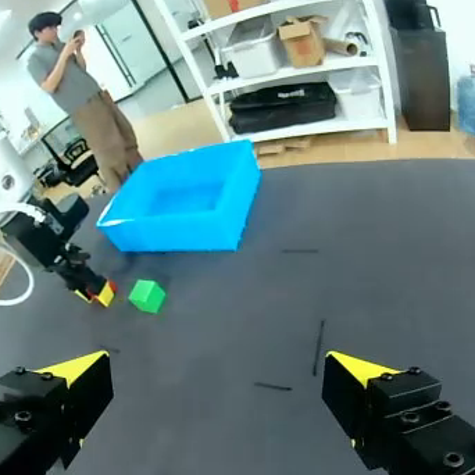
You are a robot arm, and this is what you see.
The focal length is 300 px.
Q1. Tell me which of the box and the green cube is more distant from the lens. Format: JSON
A1. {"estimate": "box"}

Q2. Planning a pinch grasp: is the green cube narrower than the 20 millimeters finger gap? Format: JSON
A2. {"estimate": false}

